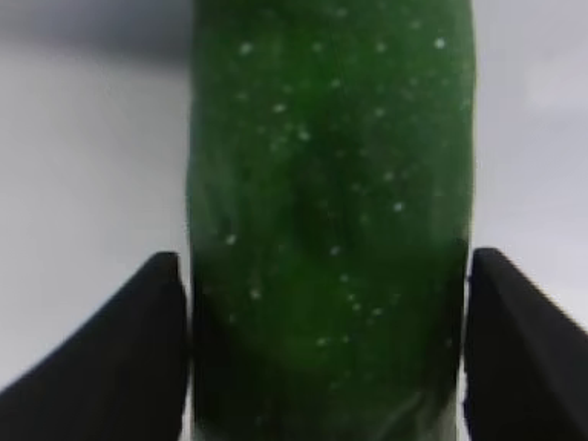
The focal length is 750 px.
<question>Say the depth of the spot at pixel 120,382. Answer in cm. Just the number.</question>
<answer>8.7</answer>
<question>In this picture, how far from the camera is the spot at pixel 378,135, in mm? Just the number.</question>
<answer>94</answer>
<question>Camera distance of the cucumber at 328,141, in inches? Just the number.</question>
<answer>3.7</answer>
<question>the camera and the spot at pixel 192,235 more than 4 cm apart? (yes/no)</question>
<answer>yes</answer>
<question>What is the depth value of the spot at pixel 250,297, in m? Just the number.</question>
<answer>0.100</answer>
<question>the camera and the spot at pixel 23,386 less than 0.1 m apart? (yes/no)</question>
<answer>yes</answer>
